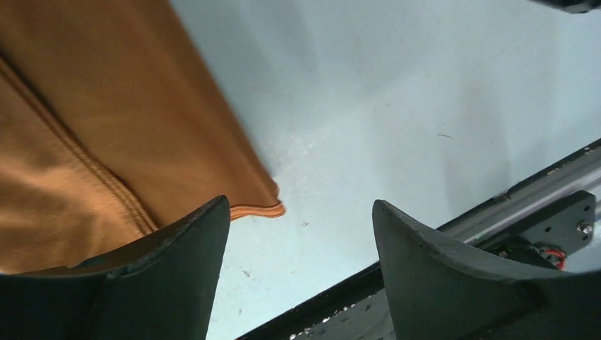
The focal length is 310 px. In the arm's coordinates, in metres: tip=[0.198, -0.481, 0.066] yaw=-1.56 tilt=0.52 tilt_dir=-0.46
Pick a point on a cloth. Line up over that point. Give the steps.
Cloth: pixel (126, 148)
Going straight down, the gripper lands at: (278, 165)
Offset right in the picture: about -0.084 m
Offset up in the picture: about 0.022 m
Picture right, in the arm's axes = (cos(yaw), sin(yaw)) = (cos(-1.56), sin(-1.56)) = (0.011, -1.000)
Picture up, in the arm's axes = (-sin(yaw), cos(yaw)) = (1.000, 0.011)
Move = offset right * picture right + offset up * picture up = -0.084 * (0.011, -1.000) + 0.022 * (1.000, 0.011) = (0.021, 0.084) m
New position = tip + move = (0.198, -0.481) + (0.021, 0.084) = (0.219, -0.397) m
Distance to move = sqrt(0.021^2 + 0.084^2) = 0.087 m
Lined up before moving (within 0.02 m)? 0.087 >= 0.02, so no
